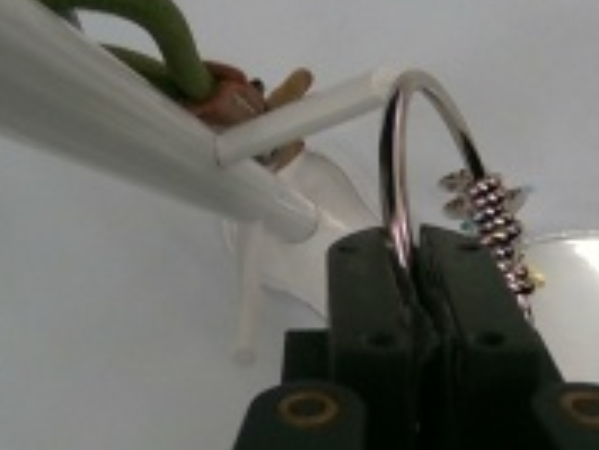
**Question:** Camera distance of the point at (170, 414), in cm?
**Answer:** ~31.3 centimeters.

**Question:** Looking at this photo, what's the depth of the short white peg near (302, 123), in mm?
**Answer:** ~148 millimeters.

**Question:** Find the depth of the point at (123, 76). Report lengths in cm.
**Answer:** ~12.9 centimeters.

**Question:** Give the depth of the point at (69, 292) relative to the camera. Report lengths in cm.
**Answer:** ~32.8 centimeters.

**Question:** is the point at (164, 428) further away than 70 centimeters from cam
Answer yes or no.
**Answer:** No.

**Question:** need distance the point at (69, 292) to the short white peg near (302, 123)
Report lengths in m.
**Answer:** ~0.213 meters.

